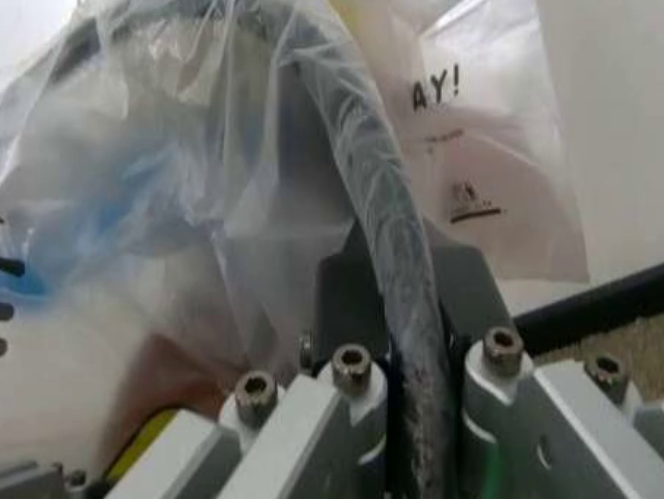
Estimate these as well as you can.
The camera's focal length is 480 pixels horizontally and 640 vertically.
Depth estimate for the bag at (166, 173), please. Reply in plain English.
The bag at (166, 173) sits 0.158 m from the camera.
